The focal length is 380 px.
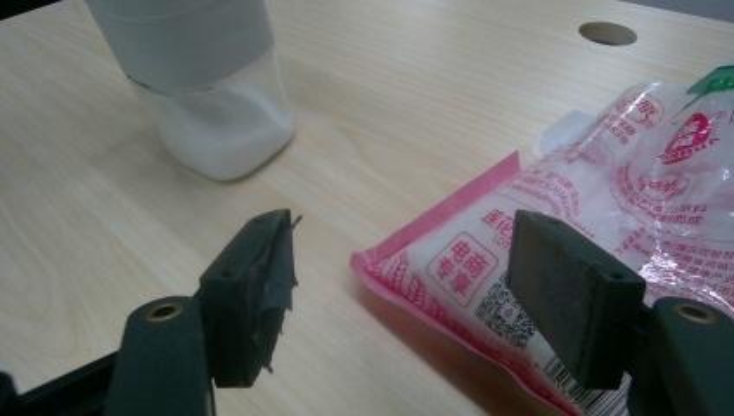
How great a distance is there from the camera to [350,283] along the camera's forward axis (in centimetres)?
18.9

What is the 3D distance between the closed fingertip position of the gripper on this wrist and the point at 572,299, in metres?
0.052

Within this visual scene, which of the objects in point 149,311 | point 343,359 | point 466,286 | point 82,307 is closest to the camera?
point 149,311

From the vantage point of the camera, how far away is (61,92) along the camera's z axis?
320 millimetres

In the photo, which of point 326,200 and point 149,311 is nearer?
point 149,311

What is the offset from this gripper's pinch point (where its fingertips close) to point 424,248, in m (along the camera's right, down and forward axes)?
(0.017, 0.011, 0.052)

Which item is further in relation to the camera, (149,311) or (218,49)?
(218,49)

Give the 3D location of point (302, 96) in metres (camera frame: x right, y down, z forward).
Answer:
(-0.051, -0.089, 0.299)

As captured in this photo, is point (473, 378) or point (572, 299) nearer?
point (572, 299)

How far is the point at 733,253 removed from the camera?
0.125 meters

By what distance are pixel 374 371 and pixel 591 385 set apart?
0.349 ft

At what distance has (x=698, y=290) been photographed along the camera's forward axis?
0.402ft

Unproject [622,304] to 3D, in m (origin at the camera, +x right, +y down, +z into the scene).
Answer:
(0.044, 0.017, 0.065)

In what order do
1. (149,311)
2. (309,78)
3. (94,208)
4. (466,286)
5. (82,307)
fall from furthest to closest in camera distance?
(309,78) → (94,208) → (82,307) → (466,286) → (149,311)

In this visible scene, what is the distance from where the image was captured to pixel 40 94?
0.319 m

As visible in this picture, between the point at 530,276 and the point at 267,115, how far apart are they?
0.611ft

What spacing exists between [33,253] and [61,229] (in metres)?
0.018

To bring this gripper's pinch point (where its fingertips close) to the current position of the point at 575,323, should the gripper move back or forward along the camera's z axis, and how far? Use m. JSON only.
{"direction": "back", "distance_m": 0.041}

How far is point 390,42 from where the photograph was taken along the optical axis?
0.352 metres

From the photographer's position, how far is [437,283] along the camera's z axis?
155mm

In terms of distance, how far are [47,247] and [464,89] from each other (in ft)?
0.973

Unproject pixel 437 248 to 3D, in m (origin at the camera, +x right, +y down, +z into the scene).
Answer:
(0.030, 0.017, 0.161)

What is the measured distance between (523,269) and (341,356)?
4.02 inches

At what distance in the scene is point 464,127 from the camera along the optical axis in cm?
26.7

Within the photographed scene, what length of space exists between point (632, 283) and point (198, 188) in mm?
232

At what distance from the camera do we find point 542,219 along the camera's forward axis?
0.294ft

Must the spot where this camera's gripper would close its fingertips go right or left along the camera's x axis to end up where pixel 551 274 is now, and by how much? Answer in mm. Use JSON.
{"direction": "right", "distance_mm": 31}
